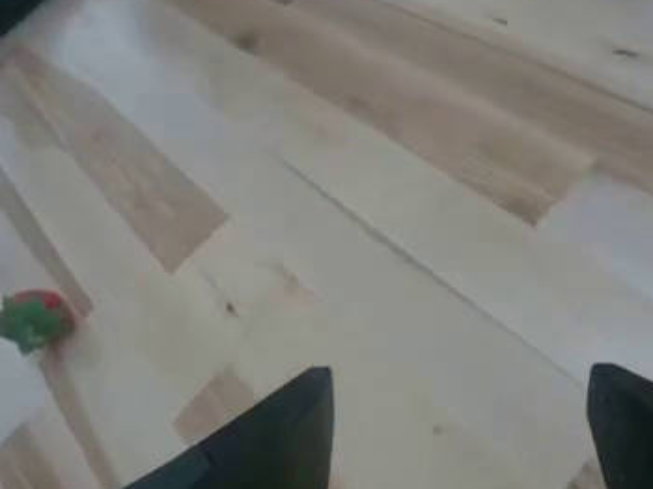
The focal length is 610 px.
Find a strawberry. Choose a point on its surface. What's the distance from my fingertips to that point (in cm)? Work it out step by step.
Where the fingertips would meet: at (465, 386), depth ~ 10.9 cm
Strawberry: at (36, 318), depth ~ 32.2 cm
Forward = object depth - fingertip depth = 32.2 - 10.9 = 21.3 cm
Right of the fingertips ~ -20.8 cm
Down from the fingertips ~ 0.0 cm
Straight-line distance = sqrt(forward**2 + right**2 + down**2) = sqrt(21.3**2 + (-20.8)**2 + 0.0**2) = 29.8 cm
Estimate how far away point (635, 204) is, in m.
0.261
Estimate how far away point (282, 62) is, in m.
0.396
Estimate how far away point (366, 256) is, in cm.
29.7
